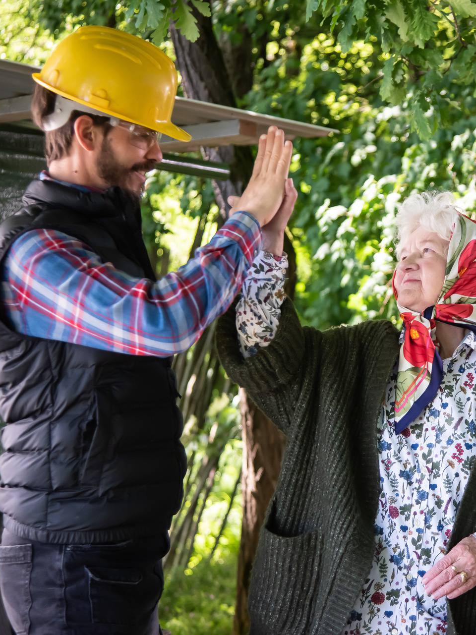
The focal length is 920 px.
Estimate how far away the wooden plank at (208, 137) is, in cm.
351.4
